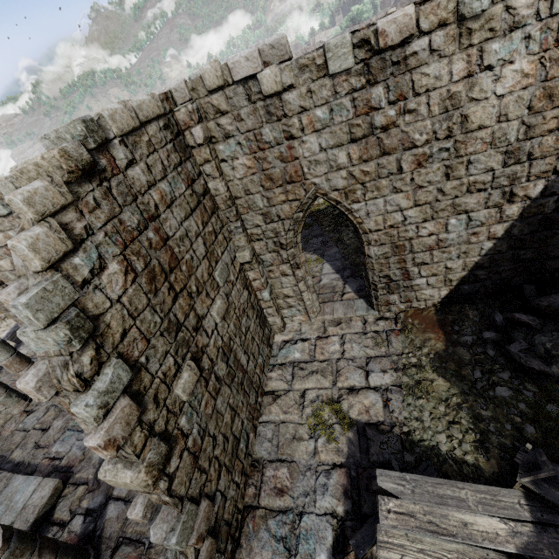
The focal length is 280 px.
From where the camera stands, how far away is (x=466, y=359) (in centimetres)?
640

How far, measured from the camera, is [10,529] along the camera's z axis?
4.80 m

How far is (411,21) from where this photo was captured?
431cm

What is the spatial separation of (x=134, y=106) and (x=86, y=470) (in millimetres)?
9067

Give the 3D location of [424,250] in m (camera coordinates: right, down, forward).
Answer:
(3.54, -0.72, 6.84)

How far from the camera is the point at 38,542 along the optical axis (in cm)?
508

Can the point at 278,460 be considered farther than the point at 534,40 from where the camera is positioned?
Yes

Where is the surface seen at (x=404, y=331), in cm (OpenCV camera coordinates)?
(341, 141, 761)

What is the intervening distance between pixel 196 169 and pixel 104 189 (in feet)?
8.01

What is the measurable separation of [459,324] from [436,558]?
16.0 feet

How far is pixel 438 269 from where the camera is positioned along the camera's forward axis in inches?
280

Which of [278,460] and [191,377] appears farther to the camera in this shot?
[278,460]

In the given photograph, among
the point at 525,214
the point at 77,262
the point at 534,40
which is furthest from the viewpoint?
the point at 525,214

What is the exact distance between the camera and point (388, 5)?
5834 cm

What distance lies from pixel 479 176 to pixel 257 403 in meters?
7.08

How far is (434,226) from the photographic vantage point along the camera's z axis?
20.9ft

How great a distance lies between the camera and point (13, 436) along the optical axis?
9672mm

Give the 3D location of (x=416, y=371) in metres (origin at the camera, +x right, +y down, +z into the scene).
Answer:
(3.26, 2.20, 6.66)

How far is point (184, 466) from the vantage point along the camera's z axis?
4480 mm

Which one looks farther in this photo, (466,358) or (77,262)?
(466,358)

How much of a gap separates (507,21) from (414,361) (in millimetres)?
6461

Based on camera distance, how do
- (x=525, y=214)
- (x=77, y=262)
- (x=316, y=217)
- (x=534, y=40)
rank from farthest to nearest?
(x=316, y=217)
(x=525, y=214)
(x=534, y=40)
(x=77, y=262)

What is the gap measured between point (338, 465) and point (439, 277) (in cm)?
510
